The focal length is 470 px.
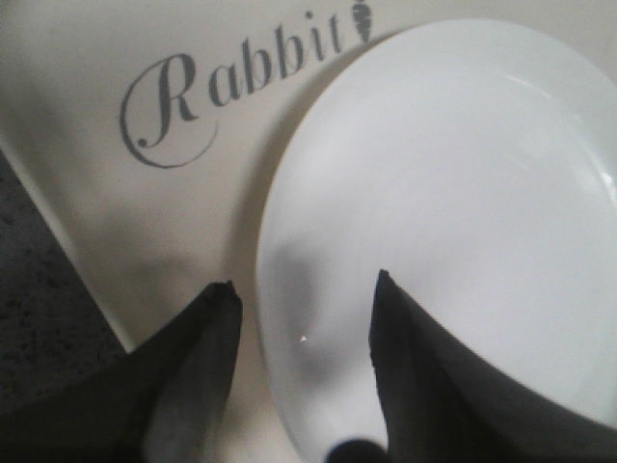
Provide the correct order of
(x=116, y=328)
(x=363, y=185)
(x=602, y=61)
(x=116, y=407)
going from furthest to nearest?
(x=602, y=61), (x=363, y=185), (x=116, y=328), (x=116, y=407)

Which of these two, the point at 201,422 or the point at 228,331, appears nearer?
the point at 201,422

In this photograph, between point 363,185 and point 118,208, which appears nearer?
point 118,208

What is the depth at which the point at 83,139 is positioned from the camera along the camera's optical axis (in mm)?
138

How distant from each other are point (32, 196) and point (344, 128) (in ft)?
0.300

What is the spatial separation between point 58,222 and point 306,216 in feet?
0.229

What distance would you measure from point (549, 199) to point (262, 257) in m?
0.128

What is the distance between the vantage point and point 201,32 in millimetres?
153

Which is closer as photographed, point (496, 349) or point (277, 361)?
point (277, 361)

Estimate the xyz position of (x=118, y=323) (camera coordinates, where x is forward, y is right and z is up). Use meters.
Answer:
(0.134, -0.054, -0.032)

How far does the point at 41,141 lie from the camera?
0.437 feet

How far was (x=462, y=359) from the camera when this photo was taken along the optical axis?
83 mm

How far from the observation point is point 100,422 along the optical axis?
2.44 inches

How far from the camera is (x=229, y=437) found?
140mm

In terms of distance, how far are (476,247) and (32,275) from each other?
14.8 cm

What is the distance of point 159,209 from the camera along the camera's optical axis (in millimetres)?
143

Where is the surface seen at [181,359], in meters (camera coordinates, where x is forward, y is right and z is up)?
(0.081, -0.022, -0.025)

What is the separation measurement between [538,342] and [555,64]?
108 mm

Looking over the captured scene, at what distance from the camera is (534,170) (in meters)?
0.194

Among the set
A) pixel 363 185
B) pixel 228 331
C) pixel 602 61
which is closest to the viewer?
pixel 228 331

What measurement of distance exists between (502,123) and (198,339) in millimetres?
152

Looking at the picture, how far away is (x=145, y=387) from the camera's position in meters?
0.071

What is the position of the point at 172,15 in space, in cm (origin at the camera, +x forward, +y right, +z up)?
(15.0, -4.3, 6.1)
